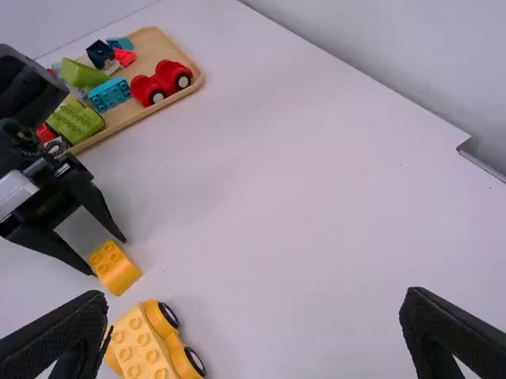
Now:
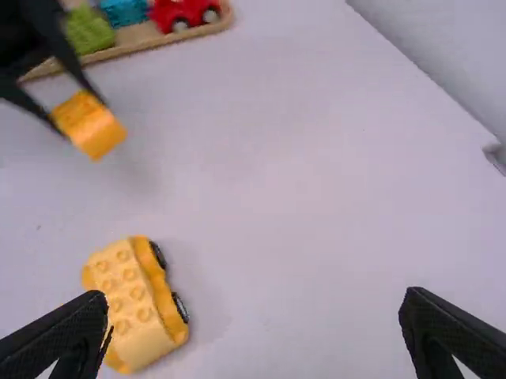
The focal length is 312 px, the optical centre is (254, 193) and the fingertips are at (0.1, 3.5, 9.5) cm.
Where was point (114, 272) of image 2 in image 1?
[129, 340]
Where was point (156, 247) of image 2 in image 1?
[167, 307]
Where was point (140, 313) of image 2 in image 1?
[157, 374]
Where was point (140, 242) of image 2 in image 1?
[150, 306]
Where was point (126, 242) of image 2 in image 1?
[137, 308]
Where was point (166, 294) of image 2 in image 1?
[180, 351]
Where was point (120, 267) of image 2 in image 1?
[134, 334]
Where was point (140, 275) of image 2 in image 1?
[153, 337]
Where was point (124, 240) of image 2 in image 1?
[135, 307]
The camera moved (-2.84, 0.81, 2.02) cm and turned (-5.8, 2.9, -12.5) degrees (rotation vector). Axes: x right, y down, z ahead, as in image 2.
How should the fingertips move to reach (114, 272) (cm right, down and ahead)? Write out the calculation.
Match in image 1: (129, 340)
Lens distortion: small
With the camera's turn undone = (129, 340) rotated by (5.8, -2.9, 12.5) degrees = (90, 275)
Shift in x = 90 - 114 = -24 px
Pixels from centre = 90 - 254 = -164 px
Depth = (focal length × move right - pixels from centre × move ahead) / shift = (312 × (-2.84) - (-164) × 2.02) / (-24) = (-886.08 - (-331.28)) / (-24) = -554.8 / (-24) = 23.1 cm
Right of the camera ≈ -10.5 cm
Down from the camera ≈ 6.0 cm
Offset = (right, down, depth) - fingertips = (-10.5, 6.0, 23.1) - (0.1, 3.5, 9.5) = (-10.6, 2.5, 13.6) cm
If I closed now, would that point be between the fingertips? no
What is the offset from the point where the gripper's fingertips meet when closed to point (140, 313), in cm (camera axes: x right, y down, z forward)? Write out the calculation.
Match in image 1: (157, 374)
Lens distortion: small
With the camera's turn undone = (157, 374) rotated by (5.8, -2.9, 12.5) degrees = (112, 312)
Shift in x = 112 - 140 = -28 px
Pixels from centre = 112 - 254 = -142 px
Depth = (focal length × move right - pixels from centre × move ahead) / shift = (312 × (-2.84) - (-142) × 2.02) / (-28) = (-886.08 - (-286.84)) / (-28) = -599.24 / (-28) = 21.4 cm
Right of the camera ≈ -7.9 cm
Down from the camera ≈ 8.4 cm
Offset = (right, down, depth) - fingertips = (-7.9, 8.4, 21.4) - (0.1, 3.5, 9.5) = (-8.0, 4.9, 11.9) cm
If I closed now, would that point be between the fingertips? no
